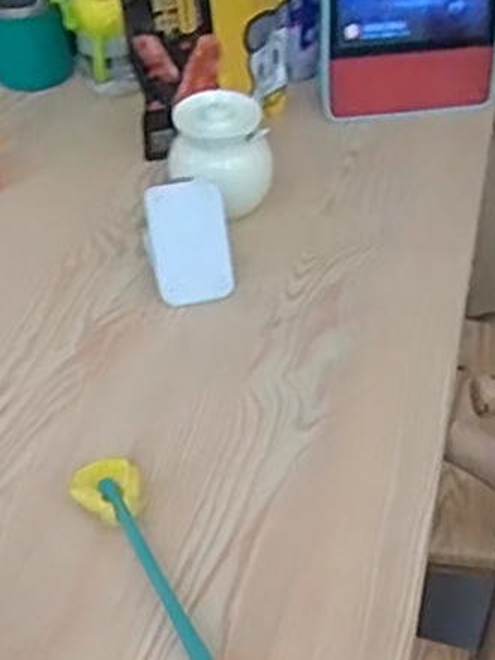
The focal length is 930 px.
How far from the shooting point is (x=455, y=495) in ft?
3.624

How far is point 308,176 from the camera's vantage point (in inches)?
40.12

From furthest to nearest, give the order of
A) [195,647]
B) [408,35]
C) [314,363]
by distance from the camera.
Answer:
[408,35] → [314,363] → [195,647]

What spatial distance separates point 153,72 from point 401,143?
27.9 cm

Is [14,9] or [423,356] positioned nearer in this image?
[423,356]

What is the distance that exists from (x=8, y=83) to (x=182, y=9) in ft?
1.039

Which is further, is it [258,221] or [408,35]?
[408,35]

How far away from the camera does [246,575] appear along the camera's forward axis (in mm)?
662

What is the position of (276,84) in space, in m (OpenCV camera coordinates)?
(0.034, -0.275, 1.089)

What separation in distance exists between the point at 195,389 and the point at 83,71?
528 mm

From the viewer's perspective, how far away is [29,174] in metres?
1.042

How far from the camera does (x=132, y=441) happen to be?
29.82 inches

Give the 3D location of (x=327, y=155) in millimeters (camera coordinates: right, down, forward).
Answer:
(89, -190, 1048)

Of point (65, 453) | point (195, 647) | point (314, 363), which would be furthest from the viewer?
point (314, 363)

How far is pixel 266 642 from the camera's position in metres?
0.618

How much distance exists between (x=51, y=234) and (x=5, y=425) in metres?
0.263

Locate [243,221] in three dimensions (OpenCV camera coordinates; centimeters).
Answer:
(-0.4, -10.9, 96.7)

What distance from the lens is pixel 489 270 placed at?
4.402ft

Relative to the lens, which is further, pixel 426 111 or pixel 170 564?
pixel 426 111

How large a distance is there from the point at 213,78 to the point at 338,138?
16.0 cm

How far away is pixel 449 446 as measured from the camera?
790mm

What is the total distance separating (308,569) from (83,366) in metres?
0.288

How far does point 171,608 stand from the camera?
619 mm
